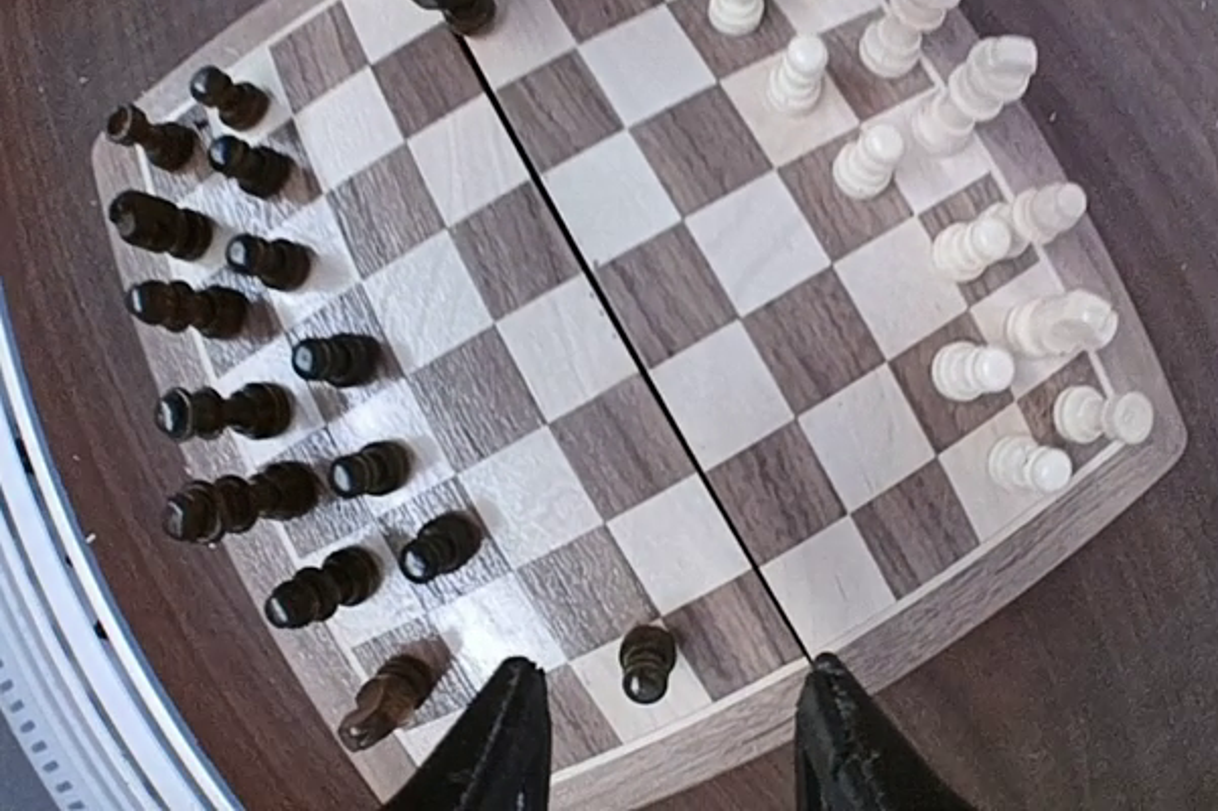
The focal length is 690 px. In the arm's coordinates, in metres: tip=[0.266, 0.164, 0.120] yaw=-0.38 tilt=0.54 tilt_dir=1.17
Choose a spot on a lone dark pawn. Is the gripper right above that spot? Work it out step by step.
Lone dark pawn: at (645, 659)
Going straight down, the gripper lands at: (666, 564)
Gap right in the picture ≈ -0.006 m
Gap up in the picture ≈ -0.021 m
Picture right, in the arm's axes = (cos(yaw), sin(yaw)) = (cos(-0.38), sin(-0.38)) = (0.929, -0.371)
Picture up, in the arm's axes = (-sin(yaw), cos(yaw)) = (0.371, 0.929)
Move = gap right · picture right + gap up · picture up = -0.006 · (0.929, -0.371) + (-0.021) · (0.371, 0.929) = (-0.013, -0.017) m
Target = tip + move = (0.266, 0.164) + (-0.013, -0.017) = (0.253, 0.147) m
Length of the move = √((-0.013)² + (-0.017)²) = 0.021 m
Lined up (within 0.02 m)? 0.021 ≥ 0.02, so no
